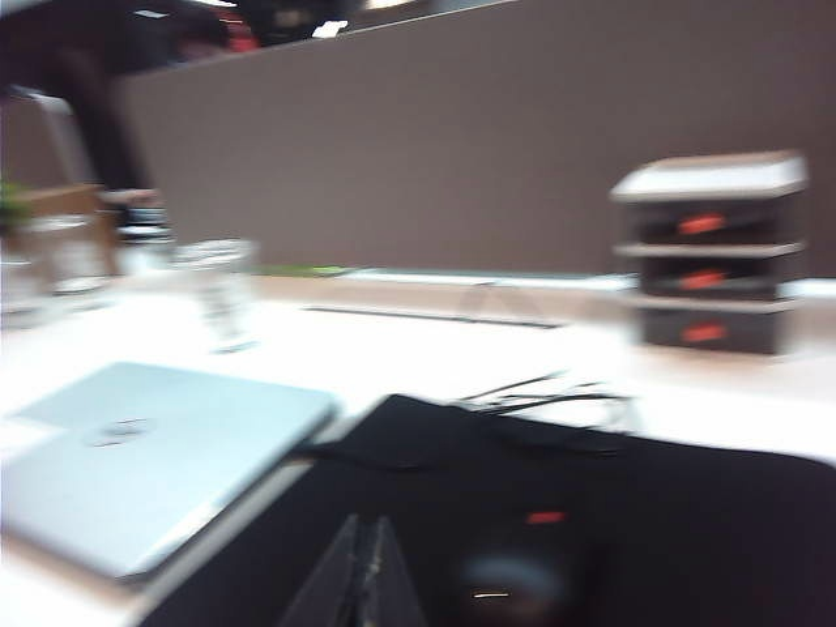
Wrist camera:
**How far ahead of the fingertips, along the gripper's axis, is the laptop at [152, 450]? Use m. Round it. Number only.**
0.29

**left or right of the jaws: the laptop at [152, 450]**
left

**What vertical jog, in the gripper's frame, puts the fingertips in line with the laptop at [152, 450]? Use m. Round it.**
down by 0.27

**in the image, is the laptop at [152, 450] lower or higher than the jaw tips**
higher

